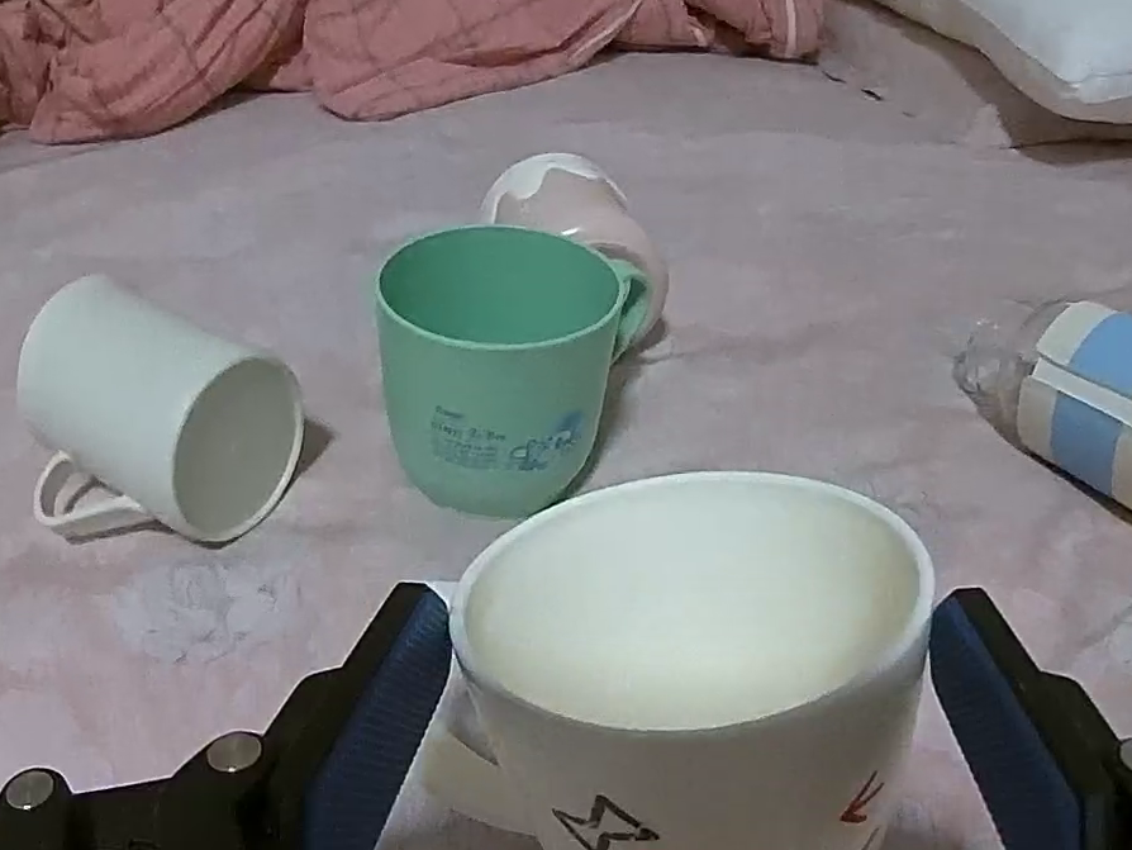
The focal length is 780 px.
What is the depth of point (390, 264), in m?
0.271
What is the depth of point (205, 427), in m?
0.228
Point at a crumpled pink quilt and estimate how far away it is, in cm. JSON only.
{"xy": [246, 14], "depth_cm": 71.3}
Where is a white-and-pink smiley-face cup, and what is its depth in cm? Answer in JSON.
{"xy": [714, 736], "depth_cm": 8.8}
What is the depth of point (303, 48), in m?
0.785
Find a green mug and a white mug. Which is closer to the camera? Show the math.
Green mug: pixel (499, 369), depth ~ 24.2 cm
White mug: pixel (163, 407), depth ~ 21.8 cm
Depths: 21.8 < 24.2
Answer: white mug
